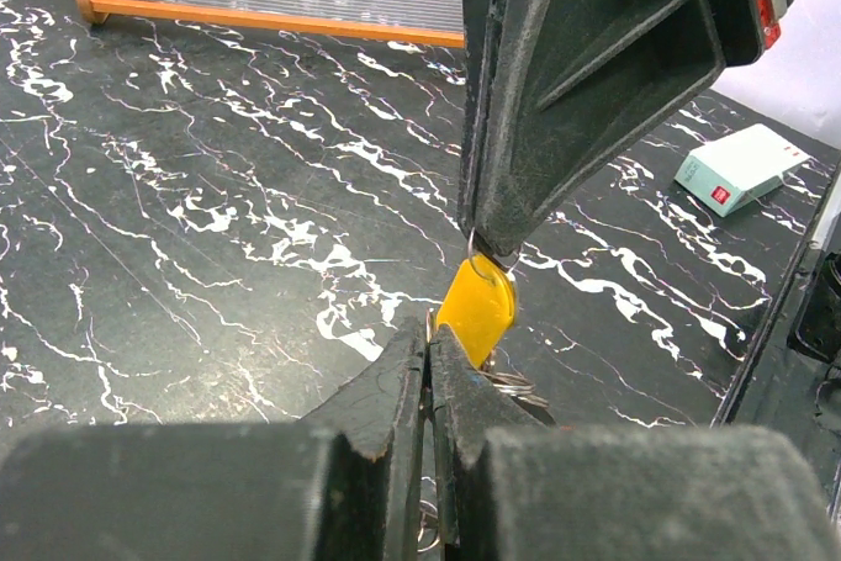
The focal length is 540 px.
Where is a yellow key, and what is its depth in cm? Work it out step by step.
Pixel: (479, 307)
Endpoints: (448, 288), (505, 330)
Size in pixels = √((505 − 448)² + (330 − 288)²) = 71 px
True size ≈ 2.0 cm
Distance = focal length × true size / size in pixels = 540 × 2.0 / 71 = 15.2 cm
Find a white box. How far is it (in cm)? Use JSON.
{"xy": [734, 169], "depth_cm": 44.2}
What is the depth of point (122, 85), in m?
0.431
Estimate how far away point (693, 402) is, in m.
0.320
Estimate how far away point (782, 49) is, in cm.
60.2
